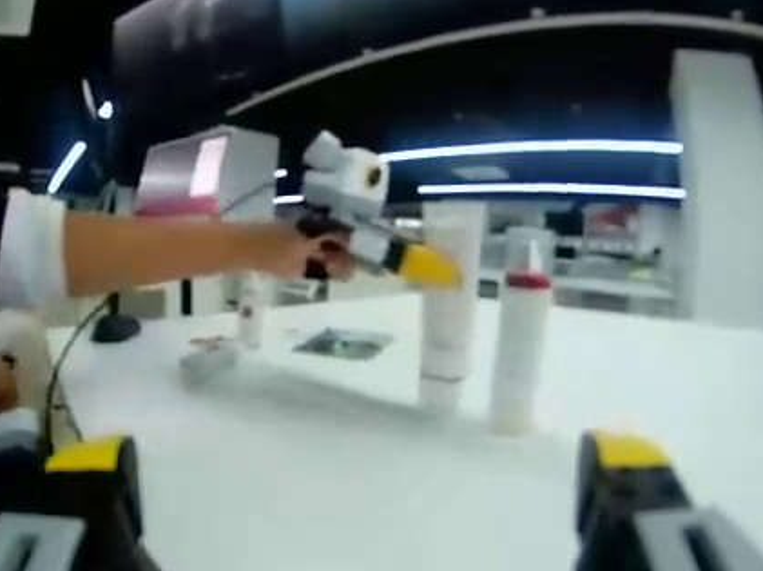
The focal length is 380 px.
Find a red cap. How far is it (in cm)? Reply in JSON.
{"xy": [528, 281], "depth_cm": 27.3}
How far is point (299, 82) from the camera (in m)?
3.633
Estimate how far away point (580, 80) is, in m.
2.860
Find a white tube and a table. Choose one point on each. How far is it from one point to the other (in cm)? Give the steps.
White tube: at (450, 301), depth ≈ 31.5 cm
Table: at (383, 519), depth ≈ 17.7 cm
Gap across the image ≈ 12.9 cm
Depth gap = 31.5 − 17.7 = 13.8 cm
Distance = √(gap across the image² + depth gap²) = √(12.9² + 13.8²) = 18.9 cm
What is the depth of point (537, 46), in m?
2.588
